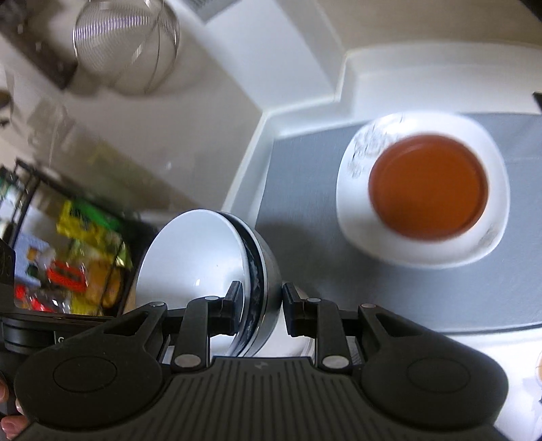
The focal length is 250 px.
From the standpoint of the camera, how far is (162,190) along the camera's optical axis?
352 mm

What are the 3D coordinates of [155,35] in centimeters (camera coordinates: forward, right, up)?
(22.1, -14.1, 24.2)

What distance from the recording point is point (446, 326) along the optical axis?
7.46 inches

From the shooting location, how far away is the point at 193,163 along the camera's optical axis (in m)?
0.34

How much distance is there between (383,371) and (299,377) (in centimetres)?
2.1

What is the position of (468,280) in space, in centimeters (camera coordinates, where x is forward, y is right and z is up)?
(19.4, 20.5, -5.3)

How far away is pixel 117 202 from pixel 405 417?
2.002 ft

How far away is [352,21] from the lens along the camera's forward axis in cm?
31.4

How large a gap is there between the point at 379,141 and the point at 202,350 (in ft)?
1.08

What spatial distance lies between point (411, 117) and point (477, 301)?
0.798 feet

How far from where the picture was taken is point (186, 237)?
0.562 feet

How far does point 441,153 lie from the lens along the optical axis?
24.7cm

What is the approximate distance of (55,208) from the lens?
0.49 m

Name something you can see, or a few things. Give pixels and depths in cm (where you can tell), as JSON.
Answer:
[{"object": "white worktop", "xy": [485, 342]}, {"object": "orange-brown dish", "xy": [429, 190], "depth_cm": 24.9}, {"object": "wire strainer", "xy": [125, 44]}, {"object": "white square plate", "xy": [488, 237]}, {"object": "grey mat", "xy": [305, 210], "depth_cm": 35.4}, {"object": "bowl", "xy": [190, 258], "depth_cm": 17.6}]

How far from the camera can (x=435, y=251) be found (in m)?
0.22

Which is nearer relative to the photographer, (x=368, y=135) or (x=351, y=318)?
(x=351, y=318)

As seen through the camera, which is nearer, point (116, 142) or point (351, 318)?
point (351, 318)

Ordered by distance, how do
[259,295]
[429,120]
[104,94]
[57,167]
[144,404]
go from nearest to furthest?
[144,404] < [259,295] < [104,94] < [429,120] < [57,167]
